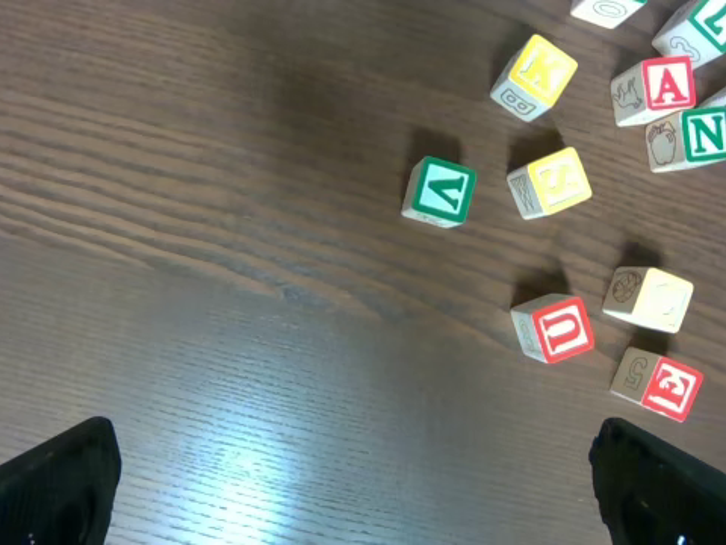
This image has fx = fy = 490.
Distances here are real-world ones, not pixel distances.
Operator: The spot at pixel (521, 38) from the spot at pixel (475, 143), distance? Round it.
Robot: ~7 cm
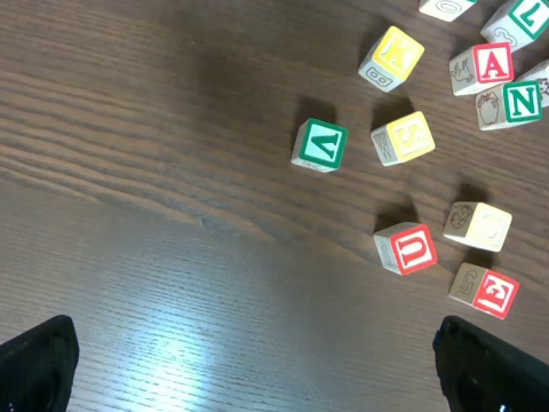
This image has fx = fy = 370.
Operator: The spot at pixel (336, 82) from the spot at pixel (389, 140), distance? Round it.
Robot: ~6 cm
